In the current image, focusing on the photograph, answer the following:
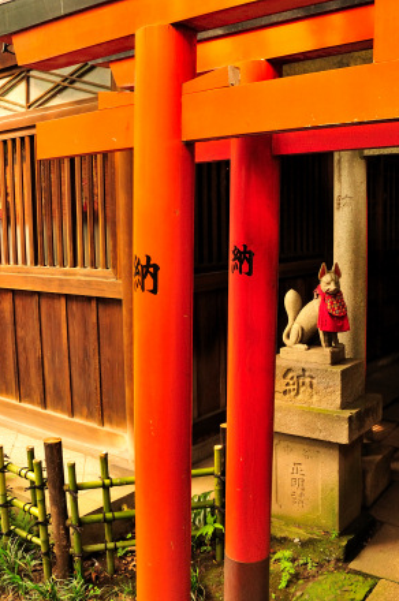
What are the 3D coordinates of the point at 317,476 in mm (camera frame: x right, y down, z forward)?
(971, 1441, 4692)

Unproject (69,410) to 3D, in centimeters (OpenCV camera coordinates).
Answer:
(-144, 122, 644)

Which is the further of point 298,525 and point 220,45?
point 298,525

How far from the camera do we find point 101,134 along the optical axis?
2915 mm

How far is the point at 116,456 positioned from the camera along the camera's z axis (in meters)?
5.76

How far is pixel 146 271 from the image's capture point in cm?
270

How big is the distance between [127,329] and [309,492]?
7.30 ft

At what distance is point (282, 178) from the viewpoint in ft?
23.3

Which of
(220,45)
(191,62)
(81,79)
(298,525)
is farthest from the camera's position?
(81,79)

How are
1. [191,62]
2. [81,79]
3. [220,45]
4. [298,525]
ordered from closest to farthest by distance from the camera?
[191,62]
[220,45]
[298,525]
[81,79]

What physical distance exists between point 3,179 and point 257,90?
17.2ft

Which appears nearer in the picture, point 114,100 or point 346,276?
point 114,100

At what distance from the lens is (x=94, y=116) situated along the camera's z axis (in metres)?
2.93

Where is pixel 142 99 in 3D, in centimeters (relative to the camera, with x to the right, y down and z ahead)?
(-26, -92, 264)

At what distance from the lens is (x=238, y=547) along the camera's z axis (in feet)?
11.2

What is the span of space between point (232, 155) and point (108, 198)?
2.56 m

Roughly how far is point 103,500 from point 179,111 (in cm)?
323

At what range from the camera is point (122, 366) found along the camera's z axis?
5793 mm

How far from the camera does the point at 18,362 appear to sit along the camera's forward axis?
7.06 metres

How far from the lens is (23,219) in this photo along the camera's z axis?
6.65 m

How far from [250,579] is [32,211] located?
4.61m

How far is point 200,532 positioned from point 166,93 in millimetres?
3317
